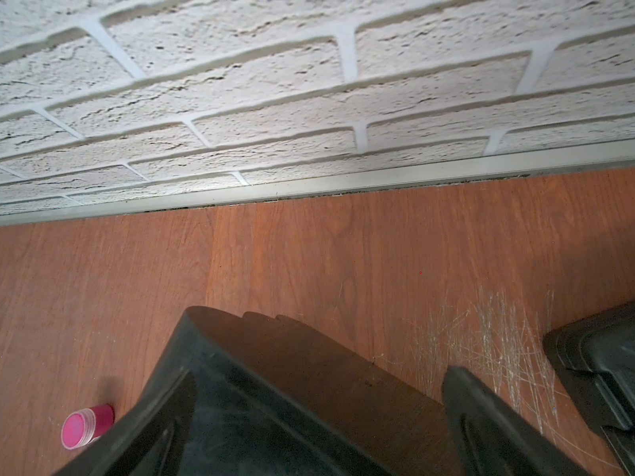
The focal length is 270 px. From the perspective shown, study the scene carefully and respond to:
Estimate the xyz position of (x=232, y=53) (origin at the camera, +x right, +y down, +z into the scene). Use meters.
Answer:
(-0.064, -0.130, 0.201)

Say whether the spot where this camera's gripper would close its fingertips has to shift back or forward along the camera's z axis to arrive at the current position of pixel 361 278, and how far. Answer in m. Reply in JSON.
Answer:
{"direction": "forward", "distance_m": 0.186}

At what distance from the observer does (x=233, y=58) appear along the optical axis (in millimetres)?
204

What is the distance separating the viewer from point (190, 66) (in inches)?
8.37

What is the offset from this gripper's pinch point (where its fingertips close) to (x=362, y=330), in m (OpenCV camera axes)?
(0.043, 0.036, 0.171)

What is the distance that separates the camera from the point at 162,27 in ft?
0.610

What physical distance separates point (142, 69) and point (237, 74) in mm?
77

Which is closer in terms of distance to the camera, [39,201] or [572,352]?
[572,352]

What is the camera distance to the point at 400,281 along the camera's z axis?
0.270 metres

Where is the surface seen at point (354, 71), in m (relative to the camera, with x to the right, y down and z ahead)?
(0.030, -0.123, 0.210)

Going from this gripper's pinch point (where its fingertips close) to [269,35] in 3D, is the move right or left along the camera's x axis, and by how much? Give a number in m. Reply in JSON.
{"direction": "left", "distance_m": 0.036}

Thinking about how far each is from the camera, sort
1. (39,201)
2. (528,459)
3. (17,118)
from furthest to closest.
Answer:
1. (39,201)
2. (17,118)
3. (528,459)

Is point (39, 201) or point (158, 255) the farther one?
point (39, 201)

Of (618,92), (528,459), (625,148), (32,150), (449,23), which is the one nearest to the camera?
(528,459)

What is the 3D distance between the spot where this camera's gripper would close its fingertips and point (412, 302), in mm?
190

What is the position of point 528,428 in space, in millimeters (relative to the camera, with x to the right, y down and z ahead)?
(55, 46, 69)

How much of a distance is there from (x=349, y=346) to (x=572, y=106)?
289 millimetres

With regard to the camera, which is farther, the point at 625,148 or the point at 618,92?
the point at 625,148

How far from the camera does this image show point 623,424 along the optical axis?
0.531 ft

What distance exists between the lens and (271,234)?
0.328 metres

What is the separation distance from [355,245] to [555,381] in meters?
0.199

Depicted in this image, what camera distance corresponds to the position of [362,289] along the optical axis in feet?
0.913

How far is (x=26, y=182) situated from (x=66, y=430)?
335 millimetres

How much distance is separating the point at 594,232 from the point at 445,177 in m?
0.137

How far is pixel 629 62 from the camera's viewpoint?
0.194m

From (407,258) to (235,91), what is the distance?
220 millimetres

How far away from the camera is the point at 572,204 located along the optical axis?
0.817 feet
